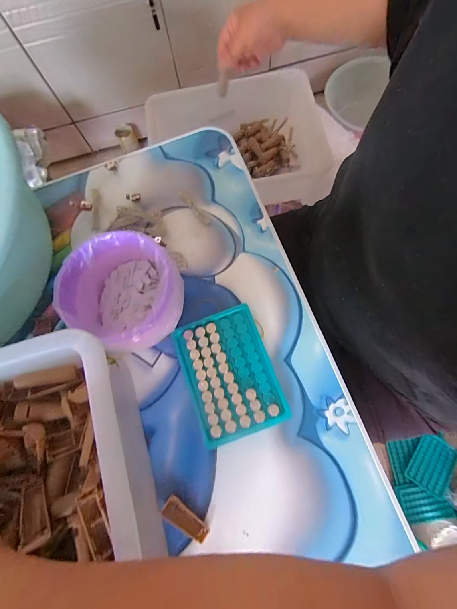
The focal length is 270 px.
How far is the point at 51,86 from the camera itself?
2.748ft

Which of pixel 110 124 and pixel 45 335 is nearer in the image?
pixel 45 335

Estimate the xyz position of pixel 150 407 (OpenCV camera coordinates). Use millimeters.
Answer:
(-88, 116, 307)

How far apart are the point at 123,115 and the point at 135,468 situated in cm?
111.7

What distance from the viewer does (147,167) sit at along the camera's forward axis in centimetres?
39.5

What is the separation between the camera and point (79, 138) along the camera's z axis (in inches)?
39.03

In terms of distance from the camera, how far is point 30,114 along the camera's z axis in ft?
2.833

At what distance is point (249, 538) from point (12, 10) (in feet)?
3.732

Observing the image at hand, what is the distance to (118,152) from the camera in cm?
109.3

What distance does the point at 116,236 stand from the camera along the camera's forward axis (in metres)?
0.269

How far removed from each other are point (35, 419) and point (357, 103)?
1368mm

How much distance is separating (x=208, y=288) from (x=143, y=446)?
190 mm

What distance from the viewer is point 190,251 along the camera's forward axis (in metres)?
0.360

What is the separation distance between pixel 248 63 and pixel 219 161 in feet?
0.763

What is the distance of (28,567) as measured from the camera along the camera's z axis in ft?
0.510

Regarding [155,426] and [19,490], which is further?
[155,426]

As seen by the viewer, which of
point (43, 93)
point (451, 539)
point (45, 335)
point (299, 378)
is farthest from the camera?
point (43, 93)

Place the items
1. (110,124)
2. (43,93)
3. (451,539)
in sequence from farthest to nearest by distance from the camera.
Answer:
1. (110,124)
2. (43,93)
3. (451,539)

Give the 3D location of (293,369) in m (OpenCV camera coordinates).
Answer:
(0.073, 0.073, 0.305)

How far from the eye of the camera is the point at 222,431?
0.282 m

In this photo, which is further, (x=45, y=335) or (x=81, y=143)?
(x=81, y=143)

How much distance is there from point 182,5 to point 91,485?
3.513ft

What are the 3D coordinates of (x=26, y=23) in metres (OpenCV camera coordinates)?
(-0.499, -0.696, 0.674)
